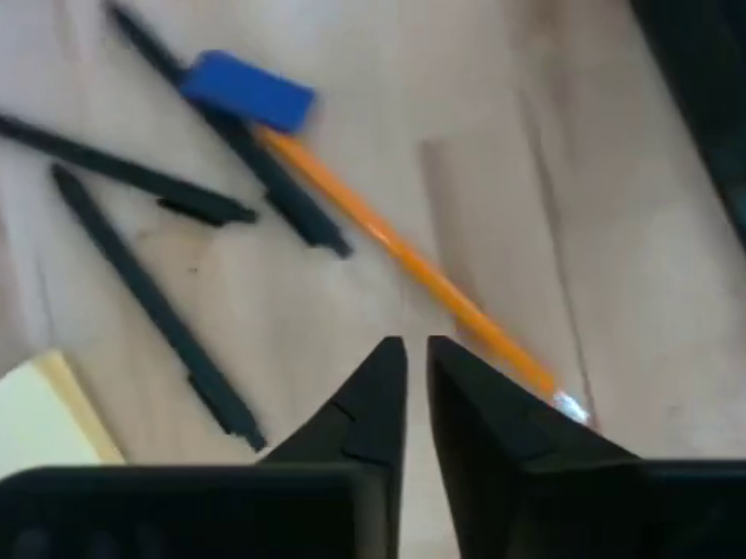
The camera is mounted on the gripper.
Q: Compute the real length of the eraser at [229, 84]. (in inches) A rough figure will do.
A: End to end, the eraser at [229, 84] spans about 2 inches.
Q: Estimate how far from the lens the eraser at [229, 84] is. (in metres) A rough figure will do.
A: The eraser at [229, 84] appears at a camera distance of 0.20 metres.
